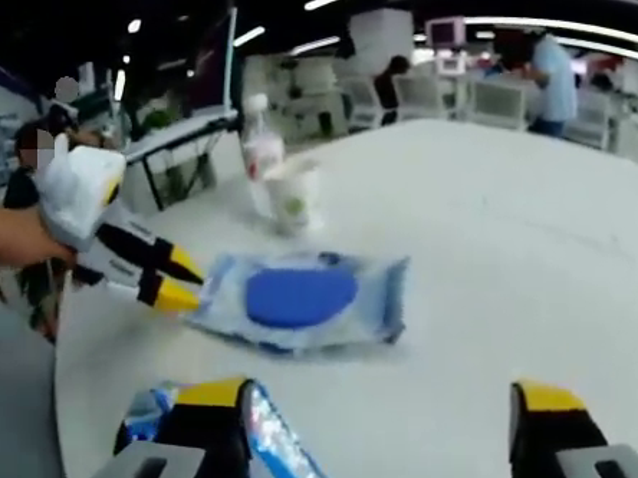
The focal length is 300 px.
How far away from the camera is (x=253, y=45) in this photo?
4.91 metres

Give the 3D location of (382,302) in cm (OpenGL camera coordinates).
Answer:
(5.2, -5.2, -24.4)

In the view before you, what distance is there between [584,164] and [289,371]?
71.9 cm

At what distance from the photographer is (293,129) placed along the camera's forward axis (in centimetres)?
464.6

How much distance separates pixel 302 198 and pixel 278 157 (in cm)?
9.1

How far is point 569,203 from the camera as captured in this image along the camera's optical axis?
342 millimetres

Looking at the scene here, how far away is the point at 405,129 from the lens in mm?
861

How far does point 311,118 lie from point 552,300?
4.83 m

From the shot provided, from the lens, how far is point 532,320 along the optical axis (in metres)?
0.20

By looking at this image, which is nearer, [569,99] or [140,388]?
[140,388]

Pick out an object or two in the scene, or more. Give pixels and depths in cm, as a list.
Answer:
- paper cup (293,204): 35.8 cm

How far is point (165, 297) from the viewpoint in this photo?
25.4 centimetres

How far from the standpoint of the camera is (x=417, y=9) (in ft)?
14.16

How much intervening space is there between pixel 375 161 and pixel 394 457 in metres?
0.56

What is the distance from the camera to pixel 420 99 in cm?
235.3

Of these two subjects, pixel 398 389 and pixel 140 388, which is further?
pixel 140 388

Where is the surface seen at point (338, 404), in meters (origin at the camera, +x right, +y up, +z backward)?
(0.009, -0.109, -0.180)

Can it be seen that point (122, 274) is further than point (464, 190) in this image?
No
